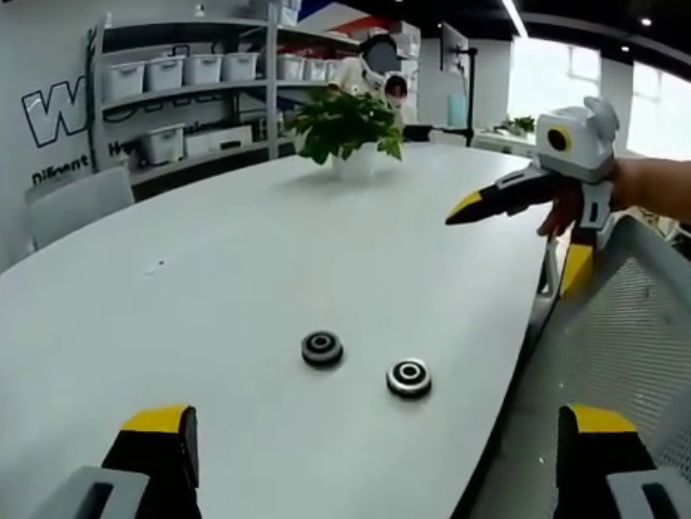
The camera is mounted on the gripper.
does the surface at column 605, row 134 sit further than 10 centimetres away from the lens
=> yes
